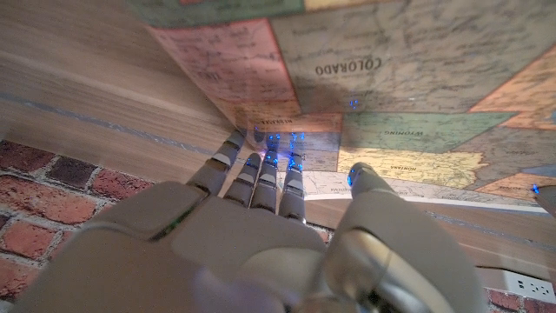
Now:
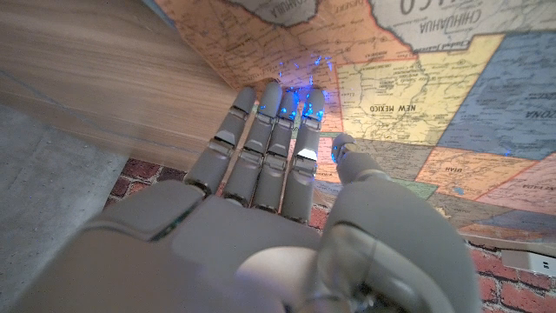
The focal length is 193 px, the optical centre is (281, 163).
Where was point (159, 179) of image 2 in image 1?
[50, 174]
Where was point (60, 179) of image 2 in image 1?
out of view
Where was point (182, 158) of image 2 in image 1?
[67, 135]
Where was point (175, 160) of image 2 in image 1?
[62, 140]
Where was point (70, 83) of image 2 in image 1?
out of view
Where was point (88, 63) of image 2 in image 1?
out of view
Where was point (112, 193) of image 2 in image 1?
out of view
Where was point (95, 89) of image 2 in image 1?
out of view
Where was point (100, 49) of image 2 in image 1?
out of view
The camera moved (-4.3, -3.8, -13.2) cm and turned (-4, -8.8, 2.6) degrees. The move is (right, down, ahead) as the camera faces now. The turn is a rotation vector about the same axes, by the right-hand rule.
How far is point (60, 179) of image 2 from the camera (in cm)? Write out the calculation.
Same point in image 1: out of view, so can't triangulate
Depth ≈ 54.4 cm
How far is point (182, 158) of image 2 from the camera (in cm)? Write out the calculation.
Same point in image 1: (67, 135)
Lens distortion: small
Corrected for the turn = (67, 135) rotated by (4, 8.8, -2.6) degrees = (121, 134)
Parallax in x = 121 - 182 = -61 px
Pixels from centre = 121 - 281 = -160 px
Depth = (focal length * move right - pixels from centre * move ahead) / parallax = (193 * (-4.3) - (-160) * (-13.2)) / (-61) = (-829.9 - 2112) / (-61) = -2941.9 / (-61) = 48.2 cm
